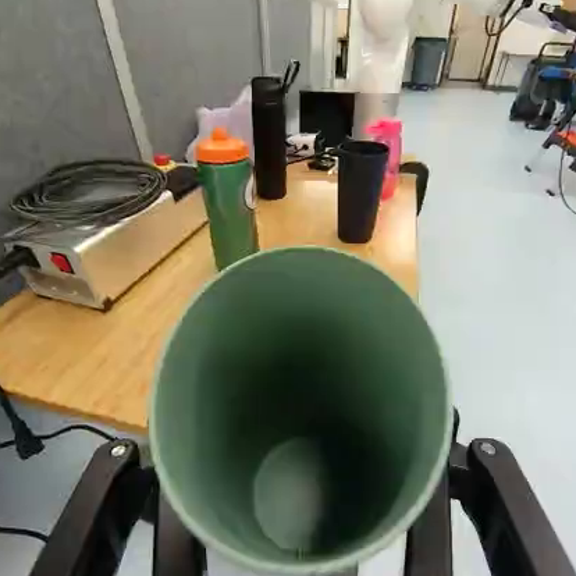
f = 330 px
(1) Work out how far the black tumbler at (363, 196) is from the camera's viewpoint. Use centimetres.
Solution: ~56.8 cm
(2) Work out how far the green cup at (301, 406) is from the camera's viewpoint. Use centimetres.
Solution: ~18.0 cm
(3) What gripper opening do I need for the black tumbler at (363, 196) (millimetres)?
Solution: ~76 mm
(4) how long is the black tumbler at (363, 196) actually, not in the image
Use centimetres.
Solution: ~17.7 cm
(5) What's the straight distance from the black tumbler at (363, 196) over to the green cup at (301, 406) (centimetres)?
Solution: ~46.2 cm
